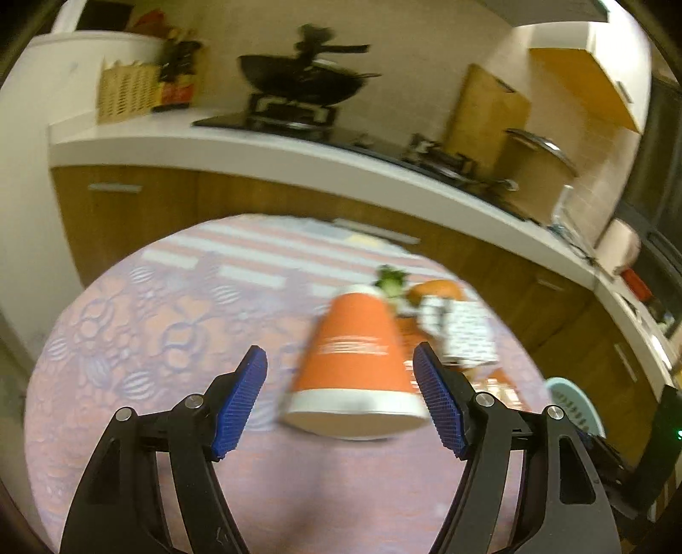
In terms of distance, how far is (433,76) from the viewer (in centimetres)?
66.2

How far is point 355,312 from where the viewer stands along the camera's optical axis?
0.663 feet

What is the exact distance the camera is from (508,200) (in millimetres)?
595

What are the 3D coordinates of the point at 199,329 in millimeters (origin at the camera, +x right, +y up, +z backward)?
(-120, -40, -197)

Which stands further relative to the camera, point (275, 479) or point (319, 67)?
point (319, 67)

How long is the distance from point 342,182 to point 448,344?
0.836 feet

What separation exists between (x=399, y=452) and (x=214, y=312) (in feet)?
0.645

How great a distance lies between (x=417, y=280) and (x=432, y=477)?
0.250 meters

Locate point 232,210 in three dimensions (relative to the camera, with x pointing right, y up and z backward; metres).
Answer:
(-0.170, 0.113, -0.376)

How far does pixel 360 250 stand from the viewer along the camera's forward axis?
36.1 cm

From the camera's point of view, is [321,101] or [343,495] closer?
[343,495]

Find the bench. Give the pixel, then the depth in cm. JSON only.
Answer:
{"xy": [127, 323], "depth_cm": 17.0}

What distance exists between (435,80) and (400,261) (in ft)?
2.566

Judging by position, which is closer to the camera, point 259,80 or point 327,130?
point 259,80

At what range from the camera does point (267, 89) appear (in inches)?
17.25

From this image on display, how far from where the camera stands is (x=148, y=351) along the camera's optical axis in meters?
0.163

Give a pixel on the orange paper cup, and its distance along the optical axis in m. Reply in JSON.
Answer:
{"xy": [356, 362], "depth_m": 0.163}

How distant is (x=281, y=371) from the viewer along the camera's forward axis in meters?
0.196

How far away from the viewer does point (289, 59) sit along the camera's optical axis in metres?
0.341
